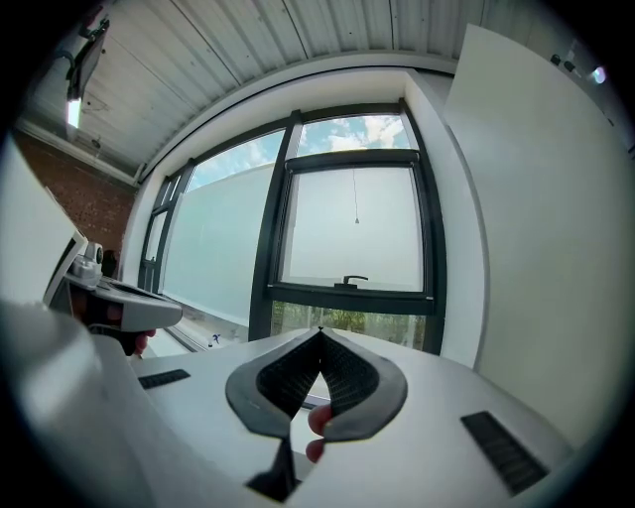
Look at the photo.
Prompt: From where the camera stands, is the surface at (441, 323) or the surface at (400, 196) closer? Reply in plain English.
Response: I'd say the surface at (441, 323).

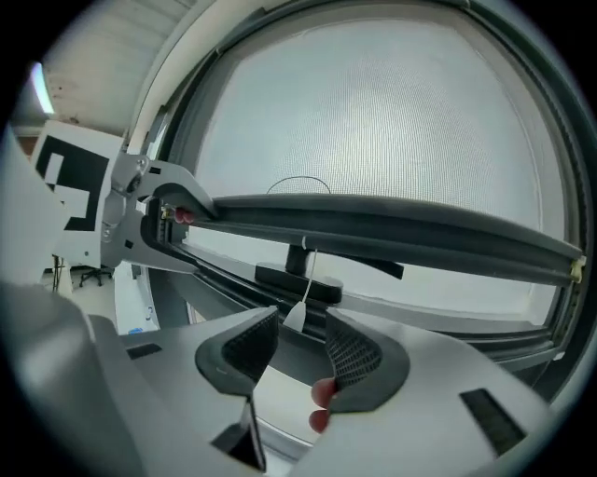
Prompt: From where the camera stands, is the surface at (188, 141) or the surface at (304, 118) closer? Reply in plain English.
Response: I'd say the surface at (304, 118).

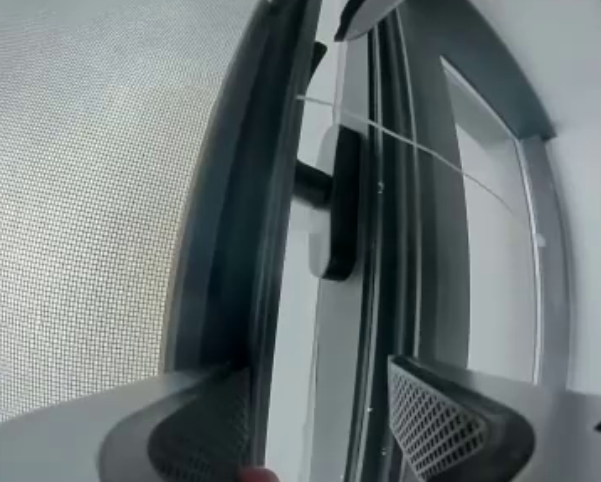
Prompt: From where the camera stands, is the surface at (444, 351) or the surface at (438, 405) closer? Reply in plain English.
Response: I'd say the surface at (438, 405).

